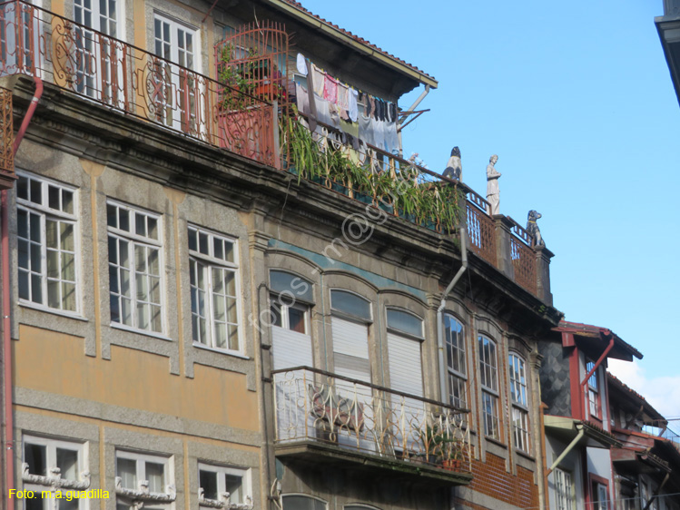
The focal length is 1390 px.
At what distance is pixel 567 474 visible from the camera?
27405 mm

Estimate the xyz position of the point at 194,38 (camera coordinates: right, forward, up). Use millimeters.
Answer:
(-2092, 19954, 3118)

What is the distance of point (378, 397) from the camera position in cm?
2016

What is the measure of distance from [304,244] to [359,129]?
3735 millimetres

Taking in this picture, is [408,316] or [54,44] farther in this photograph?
[408,316]

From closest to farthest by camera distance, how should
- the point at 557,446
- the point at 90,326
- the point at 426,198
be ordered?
the point at 90,326 → the point at 426,198 → the point at 557,446

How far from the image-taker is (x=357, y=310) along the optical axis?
68.2 ft

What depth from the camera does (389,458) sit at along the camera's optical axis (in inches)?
762

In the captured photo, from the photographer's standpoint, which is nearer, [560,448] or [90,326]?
[90,326]

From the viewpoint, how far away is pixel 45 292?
50.4 feet

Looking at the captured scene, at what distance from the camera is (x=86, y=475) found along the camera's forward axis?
49.8ft

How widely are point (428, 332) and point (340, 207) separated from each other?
3.24 m

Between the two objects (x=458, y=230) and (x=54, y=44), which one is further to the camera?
(x=458, y=230)

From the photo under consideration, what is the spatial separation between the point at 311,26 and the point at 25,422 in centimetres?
959

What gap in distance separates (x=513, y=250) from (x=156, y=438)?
11309 millimetres

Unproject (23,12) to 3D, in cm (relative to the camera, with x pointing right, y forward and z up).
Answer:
(-368, 1609, 282)

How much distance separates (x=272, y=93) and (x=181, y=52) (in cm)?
142

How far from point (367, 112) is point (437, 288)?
3.25 m

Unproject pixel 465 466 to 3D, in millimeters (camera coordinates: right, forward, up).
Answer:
(1971, 21796, -3335)

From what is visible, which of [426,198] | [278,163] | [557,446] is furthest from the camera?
[557,446]

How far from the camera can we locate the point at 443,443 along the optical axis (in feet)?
68.0

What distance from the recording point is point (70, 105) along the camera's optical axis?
51.6 feet

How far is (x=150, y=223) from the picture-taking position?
1725 cm
